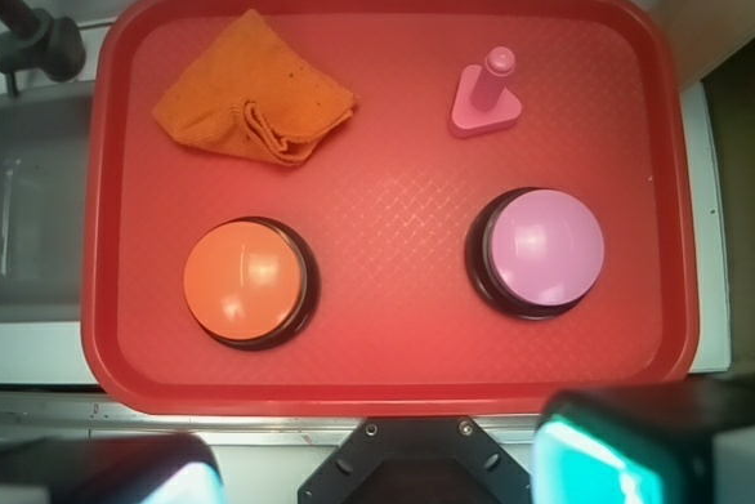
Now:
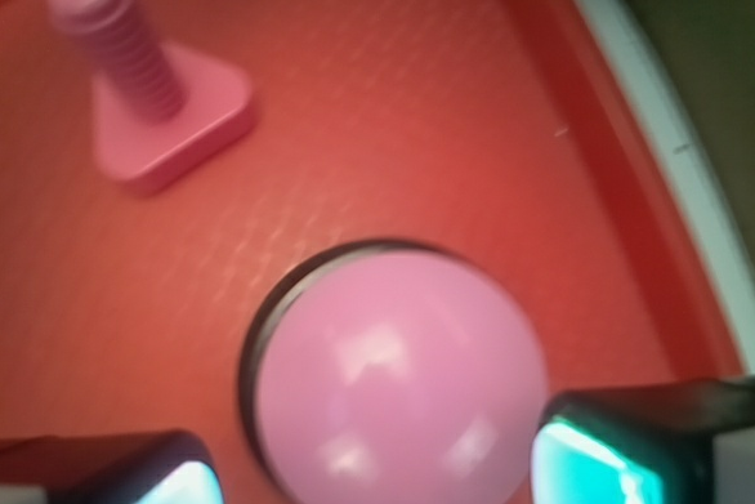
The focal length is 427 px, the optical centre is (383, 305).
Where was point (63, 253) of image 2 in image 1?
[415, 147]
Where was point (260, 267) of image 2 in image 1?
[494, 185]
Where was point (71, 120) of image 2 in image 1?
[436, 92]
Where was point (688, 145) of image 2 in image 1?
[716, 210]
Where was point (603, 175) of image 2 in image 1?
[662, 205]
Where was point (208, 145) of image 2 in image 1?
[494, 126]
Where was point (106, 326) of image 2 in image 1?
[423, 184]
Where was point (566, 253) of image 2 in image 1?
[630, 233]
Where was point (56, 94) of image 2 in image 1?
[432, 77]
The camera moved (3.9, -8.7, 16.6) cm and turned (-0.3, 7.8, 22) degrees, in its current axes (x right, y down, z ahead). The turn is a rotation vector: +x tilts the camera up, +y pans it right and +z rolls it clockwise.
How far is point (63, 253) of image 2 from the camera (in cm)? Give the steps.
Match in image 1: (415, 147)
Lens distortion: too large to triangulate
Estimated depth: about 12.5 cm
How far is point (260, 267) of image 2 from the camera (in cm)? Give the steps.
Match in image 1: (494, 185)
Lens distortion: small
Corrected for the turn = (494, 185) rotated by (0.3, -7.8, -22) degrees = (383, 163)
Shift in x = 383 - 260 = 123 px
Pixels from centre = 383 - 383 = 0 px
Depth = (focal length * move right - pixels from centre * move ahead) / shift = (427 * 3.9 - 0 * 16.6) / 123 = (1665.3 - 0) / 123 = 1665.3 / 123 = 13.5 cm
